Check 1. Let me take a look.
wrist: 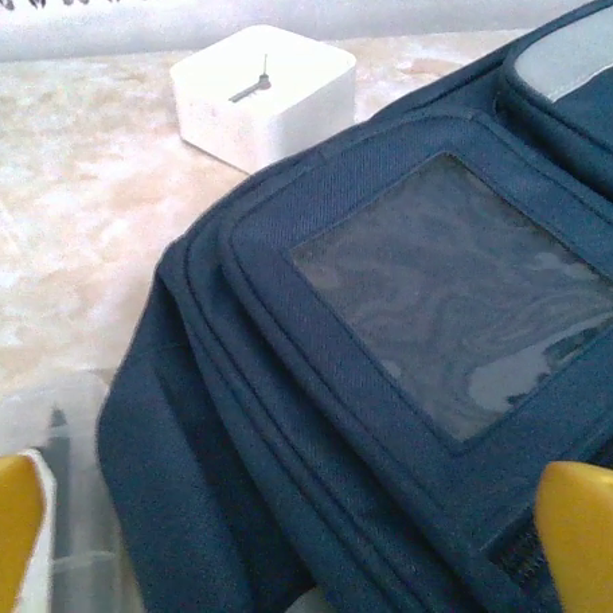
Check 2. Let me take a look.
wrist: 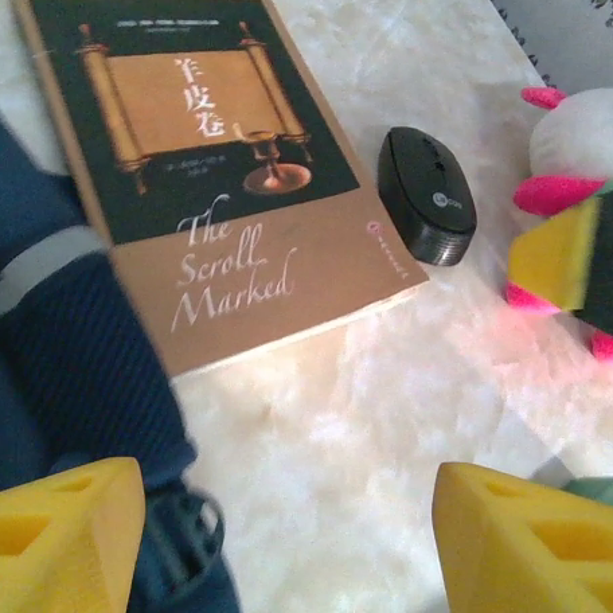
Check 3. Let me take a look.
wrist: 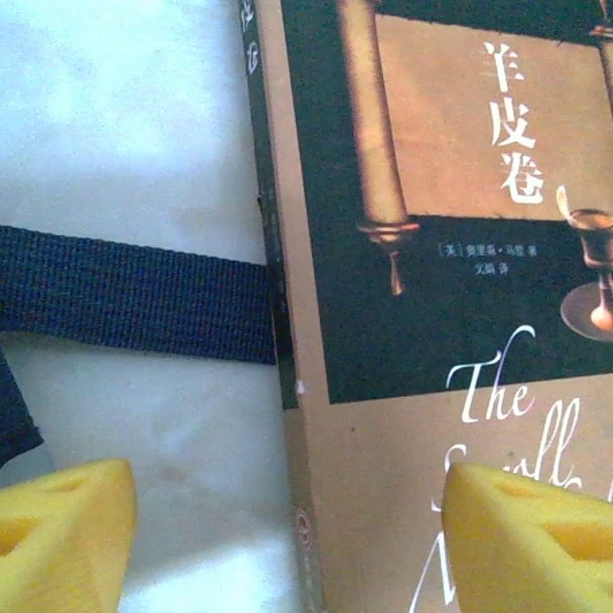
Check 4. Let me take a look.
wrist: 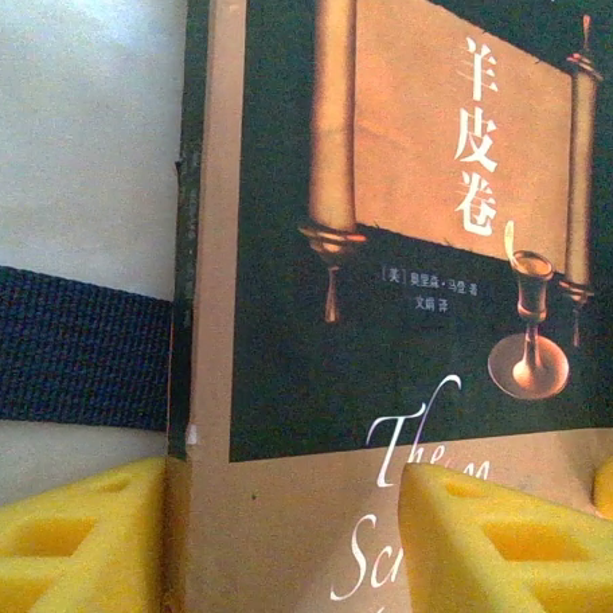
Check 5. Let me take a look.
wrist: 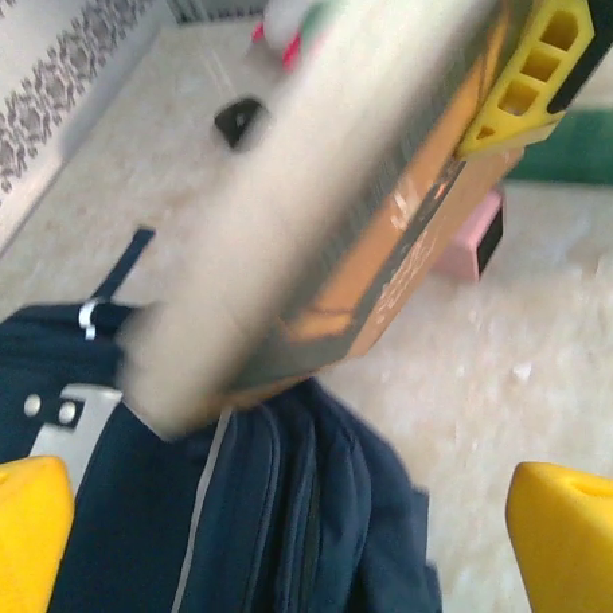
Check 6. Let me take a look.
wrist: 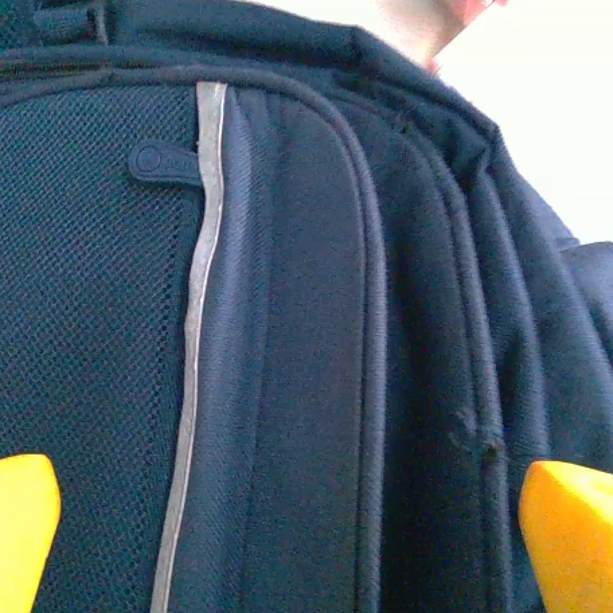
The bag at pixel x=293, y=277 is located 6 cm from the end effector's fingertips.
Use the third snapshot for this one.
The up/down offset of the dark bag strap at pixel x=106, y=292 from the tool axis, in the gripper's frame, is 2 cm up.
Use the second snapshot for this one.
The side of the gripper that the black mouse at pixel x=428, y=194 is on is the right.
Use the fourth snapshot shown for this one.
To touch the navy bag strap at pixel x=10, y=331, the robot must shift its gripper 4 cm left, 3 cm up and 0 cm forward.
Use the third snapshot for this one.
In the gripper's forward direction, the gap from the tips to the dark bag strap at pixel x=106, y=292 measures 4 cm.
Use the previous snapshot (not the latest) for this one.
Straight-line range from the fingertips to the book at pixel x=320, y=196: 6 cm.
